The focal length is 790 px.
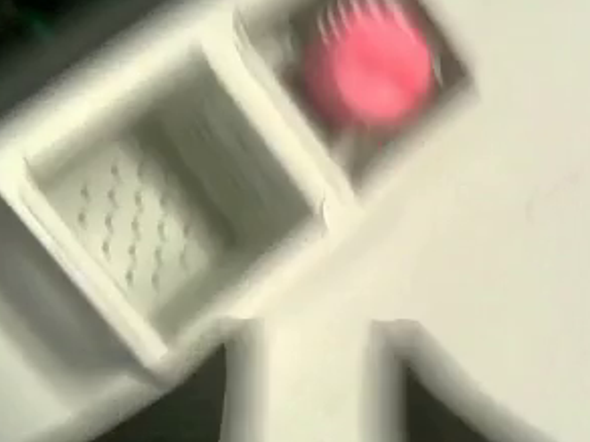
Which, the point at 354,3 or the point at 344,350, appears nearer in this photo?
the point at 354,3

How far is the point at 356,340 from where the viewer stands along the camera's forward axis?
43.5 cm

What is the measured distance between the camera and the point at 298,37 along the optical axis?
30.2 centimetres

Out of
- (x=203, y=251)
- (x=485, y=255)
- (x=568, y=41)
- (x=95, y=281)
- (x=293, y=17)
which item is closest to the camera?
(x=95, y=281)

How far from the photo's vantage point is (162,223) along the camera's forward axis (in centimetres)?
38.1

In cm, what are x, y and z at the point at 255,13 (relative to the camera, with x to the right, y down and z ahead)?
(-1.4, -7.7, 29.6)

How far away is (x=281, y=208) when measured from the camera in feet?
1.058

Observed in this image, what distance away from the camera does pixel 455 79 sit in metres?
0.320

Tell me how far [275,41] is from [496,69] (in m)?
0.222

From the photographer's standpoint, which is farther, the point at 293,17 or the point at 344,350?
the point at 344,350

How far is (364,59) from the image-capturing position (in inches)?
11.12

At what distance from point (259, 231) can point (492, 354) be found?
187 millimetres

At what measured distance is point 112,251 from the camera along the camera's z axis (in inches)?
14.74

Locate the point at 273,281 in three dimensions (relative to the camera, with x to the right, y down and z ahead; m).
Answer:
(-0.007, 0.022, 0.286)

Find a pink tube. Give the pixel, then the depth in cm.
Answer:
[370, 67], 28.3 cm

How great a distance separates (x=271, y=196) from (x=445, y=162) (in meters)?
0.169

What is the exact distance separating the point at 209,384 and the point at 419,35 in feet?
0.623

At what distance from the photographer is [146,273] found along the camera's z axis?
379mm
